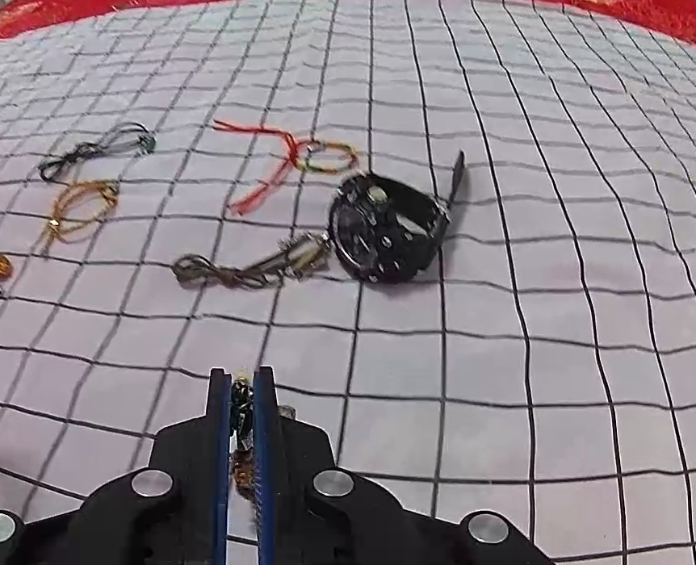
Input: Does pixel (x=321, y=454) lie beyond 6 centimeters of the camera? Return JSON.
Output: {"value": true}
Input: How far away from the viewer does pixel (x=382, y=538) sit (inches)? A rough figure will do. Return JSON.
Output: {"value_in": 3}
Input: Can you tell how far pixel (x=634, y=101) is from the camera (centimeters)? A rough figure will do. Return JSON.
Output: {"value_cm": 43}
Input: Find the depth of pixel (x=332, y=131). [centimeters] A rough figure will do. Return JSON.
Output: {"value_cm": 39}
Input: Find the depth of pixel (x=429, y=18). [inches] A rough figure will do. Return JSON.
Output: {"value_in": 22}
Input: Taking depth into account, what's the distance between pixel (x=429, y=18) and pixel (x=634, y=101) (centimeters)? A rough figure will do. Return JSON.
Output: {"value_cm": 27}
